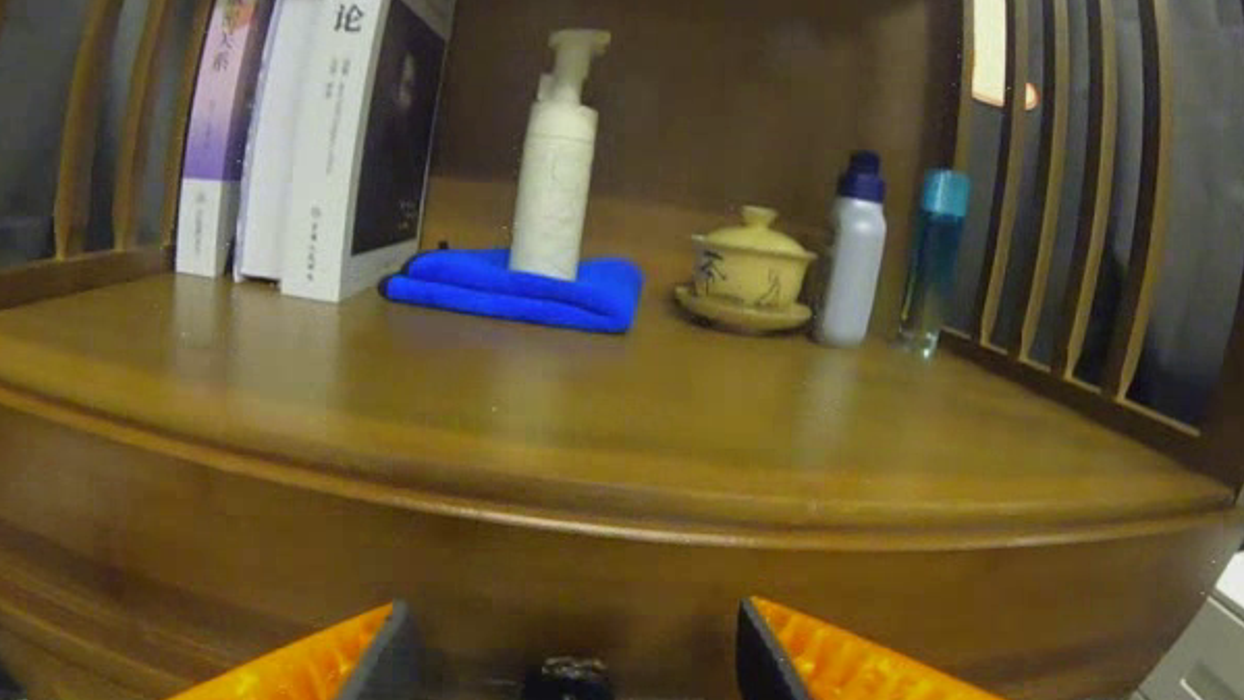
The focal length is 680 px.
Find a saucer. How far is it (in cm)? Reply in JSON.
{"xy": [719, 312], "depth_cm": 40.3}
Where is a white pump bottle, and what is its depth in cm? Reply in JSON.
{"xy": [563, 119], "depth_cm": 38.9}
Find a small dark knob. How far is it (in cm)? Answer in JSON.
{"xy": [572, 690], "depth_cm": 15.4}
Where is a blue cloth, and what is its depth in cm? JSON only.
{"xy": [451, 281], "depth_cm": 37.2}
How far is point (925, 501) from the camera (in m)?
0.179
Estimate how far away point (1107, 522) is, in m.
0.175
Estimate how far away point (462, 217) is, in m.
0.505
